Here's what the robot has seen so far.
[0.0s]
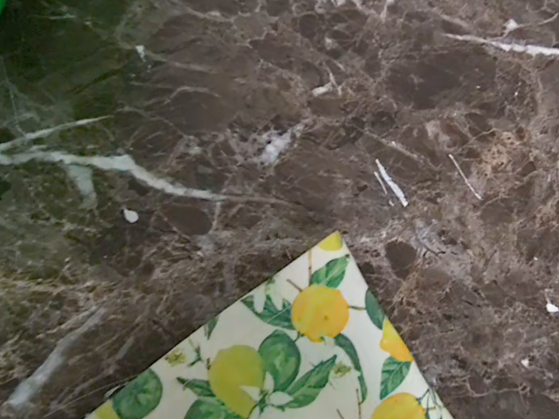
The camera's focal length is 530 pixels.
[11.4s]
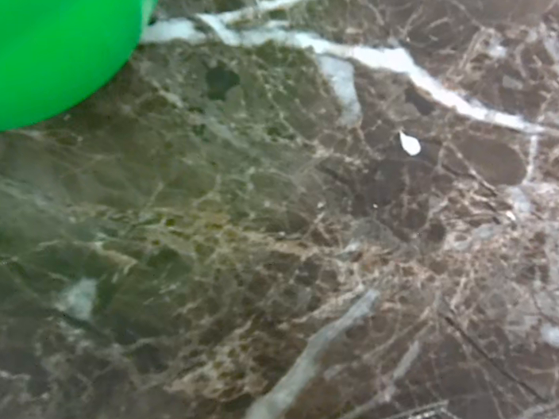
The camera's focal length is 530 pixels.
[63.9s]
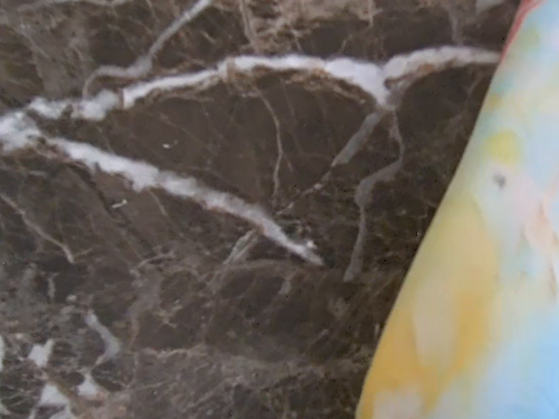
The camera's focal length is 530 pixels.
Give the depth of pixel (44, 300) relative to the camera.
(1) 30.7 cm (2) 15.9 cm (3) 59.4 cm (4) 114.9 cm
(2)
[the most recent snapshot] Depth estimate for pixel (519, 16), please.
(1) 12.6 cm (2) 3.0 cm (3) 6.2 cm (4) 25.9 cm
(1)
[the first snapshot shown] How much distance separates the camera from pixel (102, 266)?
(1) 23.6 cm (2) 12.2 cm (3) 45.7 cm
(1)
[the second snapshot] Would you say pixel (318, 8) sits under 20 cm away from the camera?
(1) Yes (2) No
(1)
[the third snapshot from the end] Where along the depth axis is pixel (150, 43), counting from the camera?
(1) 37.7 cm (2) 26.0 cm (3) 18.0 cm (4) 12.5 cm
(2)
